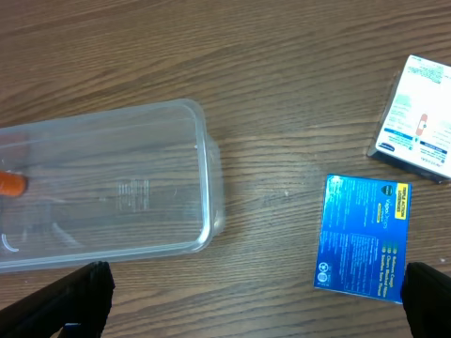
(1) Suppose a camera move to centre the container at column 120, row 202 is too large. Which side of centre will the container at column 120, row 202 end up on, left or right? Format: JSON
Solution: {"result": "right"}
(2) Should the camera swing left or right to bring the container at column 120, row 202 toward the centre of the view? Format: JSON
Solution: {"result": "left"}
